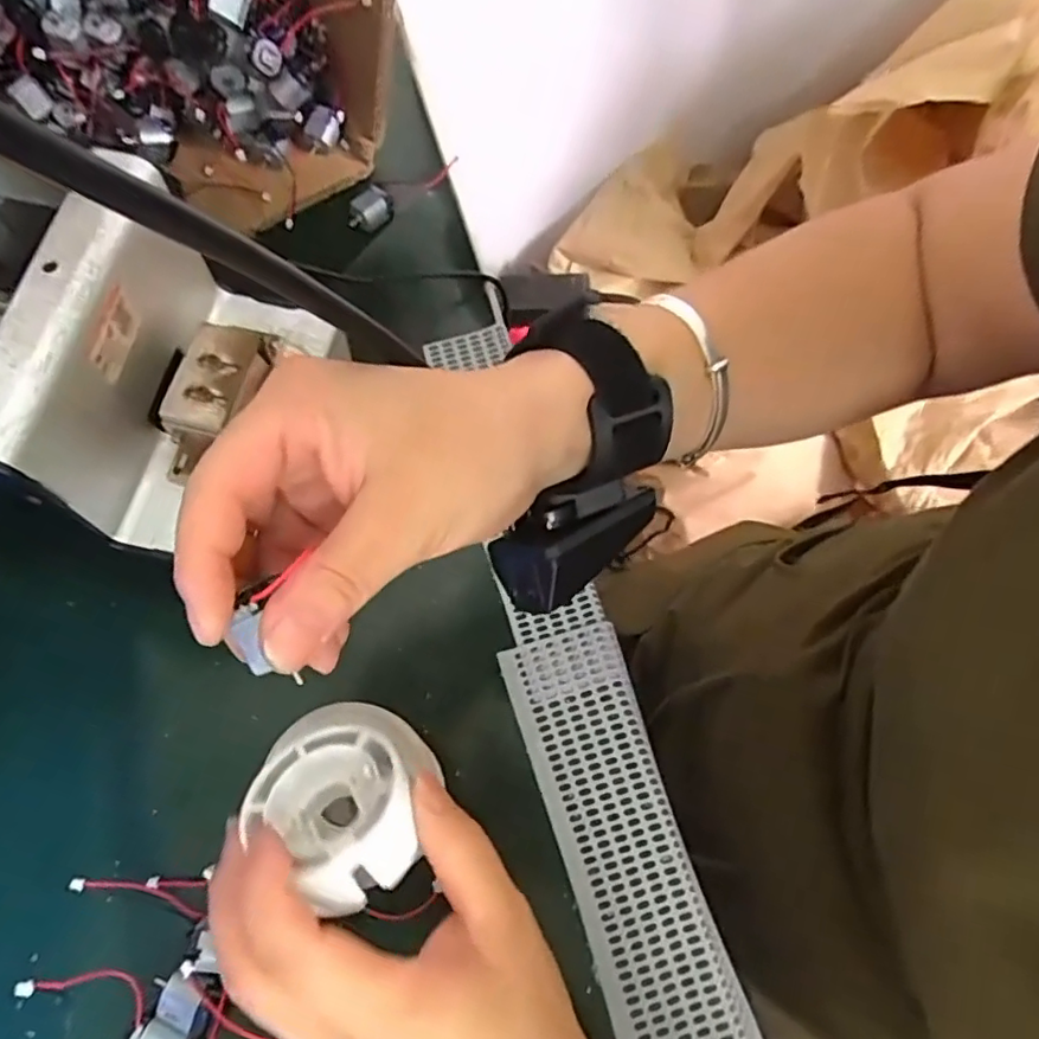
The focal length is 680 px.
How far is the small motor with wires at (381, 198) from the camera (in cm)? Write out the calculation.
Edge pixels: (359, 231), (456, 158)
Real size ≈ 7.3 cm
Size in pixels = √((456 − 359)² + (231 − 158)²) = 121 px
Distance = focal length × real size ÷ size in pixels = 680 × 7.3 ÷ 121 = 41.0 cm
